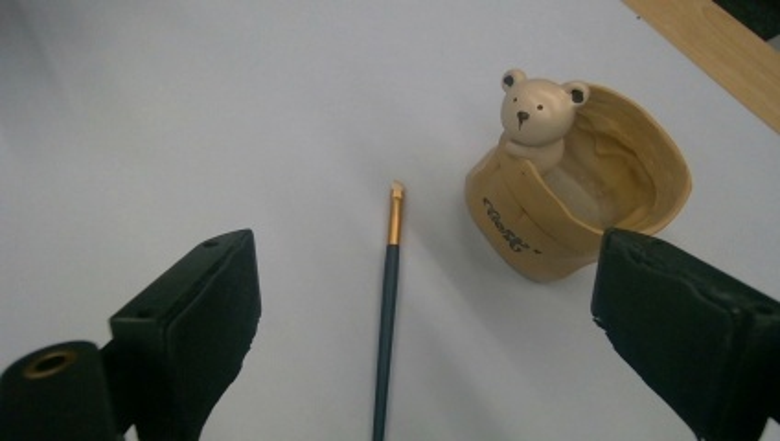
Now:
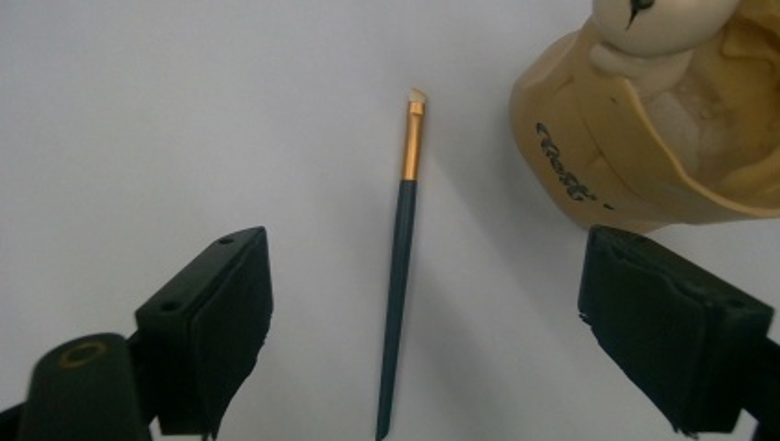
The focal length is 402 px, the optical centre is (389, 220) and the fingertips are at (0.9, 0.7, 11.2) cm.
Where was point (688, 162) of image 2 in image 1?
[584, 216]
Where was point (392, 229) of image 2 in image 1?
[381, 281]
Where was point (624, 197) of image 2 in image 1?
[546, 241]
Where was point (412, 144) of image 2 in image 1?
[395, 219]
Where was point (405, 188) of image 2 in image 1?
[391, 251]
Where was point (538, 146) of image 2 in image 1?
[485, 214]
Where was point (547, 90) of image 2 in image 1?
[486, 175]
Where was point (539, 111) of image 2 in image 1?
[483, 189]
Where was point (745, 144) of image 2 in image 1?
[624, 209]
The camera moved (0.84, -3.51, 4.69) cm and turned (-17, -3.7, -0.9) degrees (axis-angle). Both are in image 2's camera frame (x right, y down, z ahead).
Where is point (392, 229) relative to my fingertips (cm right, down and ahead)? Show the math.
Match in image 1: (381, 281)
Lens distortion: small
Corrected for the turn = (381, 281) rotated by (17, 3.7, 0.9) degrees = (407, 161)
Parallax in y = 161 - 229 = -68 px
Pixels from centre = 161 - 220 = -59 px
Depth = (focal length * move down - pixels from centre * move ahead) / parallax = (402 * (-3.51) - (-59) * 4.69) / (-68) = (-1411.02 - (-276.71)) / (-68) = -1134.31 / (-68) = 16.7 cm
Right of the camera = (x - centre x) * depth / focal length = (392 - 389) * 16.7 / 402 = 0.1 cm
Down from the camera = (y - centre y) * depth / focal length = (229 - 220) * 16.7 / 402 = 0.4 cm
From the fingertips = (right, down, depth) - fingertips = (0.1, 0.4, 16.7) - (0.9, 0.7, 11.2) = (-0.8, -0.3, 5.5) cm
Is that point where the fingertips would close? no
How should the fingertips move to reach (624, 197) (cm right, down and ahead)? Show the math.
Match in image 1: (546, 241)
Lens distortion: small
Corrected for the turn = (546, 241) rotated by (17, 3.7, 0.9) degrees = (583, 121)
Parallax in y = 121 - 197 = -76 px
Pixels from centre = 121 - 220 = -99 px
Depth = (focal length * move down - pixels from centre * move ahead) / parallax = (402 * (-3.51) - (-99) * 4.69) / (-76) = (-1411.02 - (-464.31)) / (-76) = -946.71 / (-76) = 12.5 cm
Right of the camera = (x - centre x) * depth / focal length = (624 - 389) * 12.5 / 402 = 7.3 cm
Down from the camera = (y - centre y) * depth / focal length = (197 - 220) * 12.5 / 402 = -0.7 cm
From the fingertips = (right, down, depth) - fingertips = (7.3, -0.7, 12.5) - (0.9, 0.7, 11.2) = (6.4, -1.4, 1.3) cm
Is that point where the fingertips would close? no
